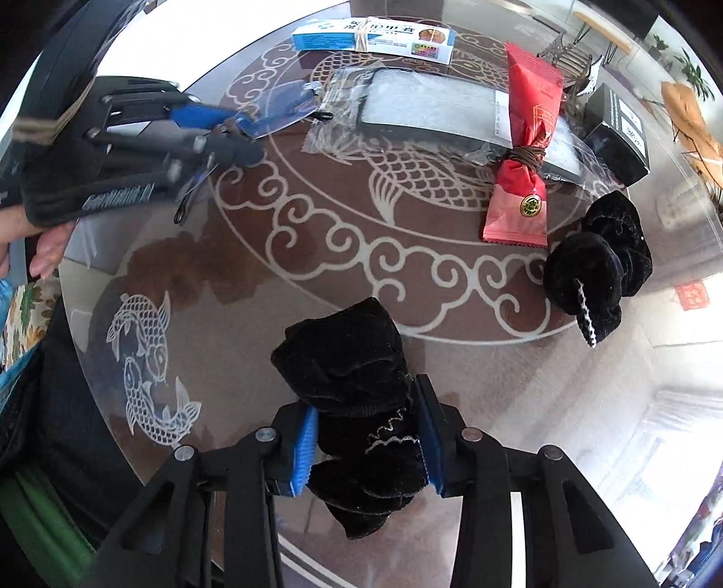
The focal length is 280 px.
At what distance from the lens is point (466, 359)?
0.414ft

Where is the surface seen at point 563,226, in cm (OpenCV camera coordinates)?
(11.9, -5.2, 13.1)

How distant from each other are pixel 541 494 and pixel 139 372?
212 mm

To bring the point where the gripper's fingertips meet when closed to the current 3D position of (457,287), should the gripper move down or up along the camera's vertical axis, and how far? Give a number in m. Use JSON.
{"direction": "up", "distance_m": 0.048}

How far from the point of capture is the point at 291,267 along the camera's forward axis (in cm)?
13.6

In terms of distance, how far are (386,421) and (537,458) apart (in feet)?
0.184

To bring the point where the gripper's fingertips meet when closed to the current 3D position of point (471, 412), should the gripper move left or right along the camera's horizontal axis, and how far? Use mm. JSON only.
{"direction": "right", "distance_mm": 51}

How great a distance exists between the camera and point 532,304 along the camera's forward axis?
0.418 feet

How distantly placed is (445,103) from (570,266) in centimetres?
12.4

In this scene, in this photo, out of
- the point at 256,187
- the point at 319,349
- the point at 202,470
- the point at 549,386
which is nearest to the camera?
the point at 202,470

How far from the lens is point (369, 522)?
0.299ft

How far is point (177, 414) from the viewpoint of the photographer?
128mm

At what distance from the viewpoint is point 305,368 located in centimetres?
9.5

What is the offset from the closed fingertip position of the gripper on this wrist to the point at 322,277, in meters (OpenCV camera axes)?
(-0.023, -0.054, 0.005)

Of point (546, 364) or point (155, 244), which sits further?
point (155, 244)

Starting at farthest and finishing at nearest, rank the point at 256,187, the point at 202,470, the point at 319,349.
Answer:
the point at 256,187, the point at 319,349, the point at 202,470

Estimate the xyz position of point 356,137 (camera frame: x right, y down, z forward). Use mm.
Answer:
(-6, -105, 144)

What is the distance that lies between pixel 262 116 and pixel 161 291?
0.138m

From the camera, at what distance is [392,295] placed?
13.1 centimetres

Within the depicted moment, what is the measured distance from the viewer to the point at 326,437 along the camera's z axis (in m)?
0.100

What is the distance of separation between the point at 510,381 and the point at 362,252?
99 mm

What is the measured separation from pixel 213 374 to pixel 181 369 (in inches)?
0.96

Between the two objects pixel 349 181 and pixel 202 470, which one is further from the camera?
pixel 349 181

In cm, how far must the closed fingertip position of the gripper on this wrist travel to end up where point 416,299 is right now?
4.8

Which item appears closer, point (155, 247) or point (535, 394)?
point (535, 394)

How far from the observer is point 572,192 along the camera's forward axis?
13.4 cm

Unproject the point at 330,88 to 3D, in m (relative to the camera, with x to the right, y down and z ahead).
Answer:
(-0.025, -0.161, 0.150)
